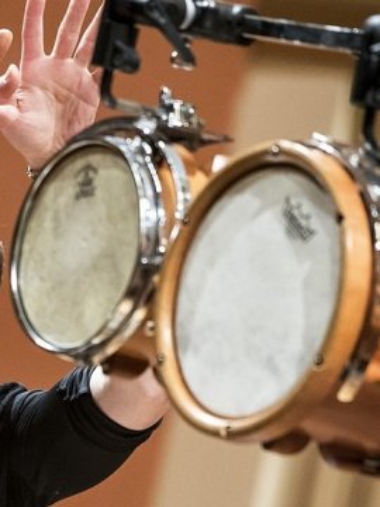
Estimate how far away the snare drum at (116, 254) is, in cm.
635.7
